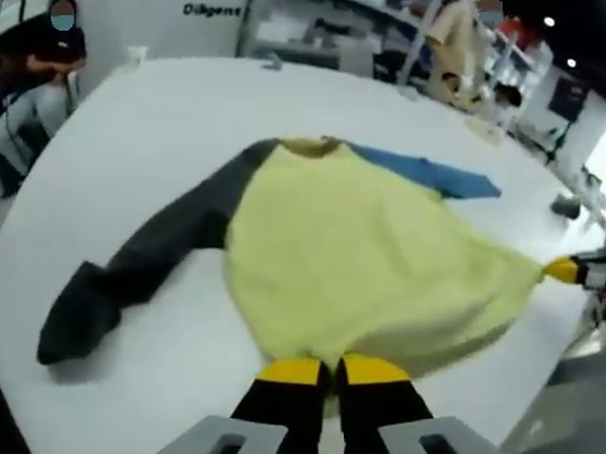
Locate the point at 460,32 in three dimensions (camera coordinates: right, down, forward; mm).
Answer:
(857, -1136, 1060)

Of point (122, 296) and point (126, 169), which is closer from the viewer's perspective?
point (122, 296)

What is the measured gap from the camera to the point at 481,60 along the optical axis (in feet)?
3.694

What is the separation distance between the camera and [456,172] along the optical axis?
0.541 m

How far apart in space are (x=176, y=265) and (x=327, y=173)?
0.239 metres

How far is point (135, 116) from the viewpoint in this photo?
1.346 ft

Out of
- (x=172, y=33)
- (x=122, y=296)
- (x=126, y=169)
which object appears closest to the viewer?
(x=122, y=296)

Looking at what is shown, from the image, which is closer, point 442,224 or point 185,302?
point 185,302

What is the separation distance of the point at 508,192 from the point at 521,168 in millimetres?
504

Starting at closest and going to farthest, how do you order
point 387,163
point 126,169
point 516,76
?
point 126,169, point 387,163, point 516,76

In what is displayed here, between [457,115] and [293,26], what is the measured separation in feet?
5.281

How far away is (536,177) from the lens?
0.896 metres

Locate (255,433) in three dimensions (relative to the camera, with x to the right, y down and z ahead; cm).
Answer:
(-1.4, 5.3, 5.5)

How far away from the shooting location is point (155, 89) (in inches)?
20.26

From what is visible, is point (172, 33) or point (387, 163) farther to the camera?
point (172, 33)

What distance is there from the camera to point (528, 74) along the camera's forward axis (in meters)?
2.784

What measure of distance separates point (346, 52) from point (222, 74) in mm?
1476

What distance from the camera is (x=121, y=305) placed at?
0.183m

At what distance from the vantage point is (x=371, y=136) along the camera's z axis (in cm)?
54.8

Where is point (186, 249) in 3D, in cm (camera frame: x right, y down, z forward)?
(-10.8, 2.0, 23.5)

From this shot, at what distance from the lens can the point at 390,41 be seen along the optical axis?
2481 millimetres

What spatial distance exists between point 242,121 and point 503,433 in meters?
0.593

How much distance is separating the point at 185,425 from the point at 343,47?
216.1 centimetres
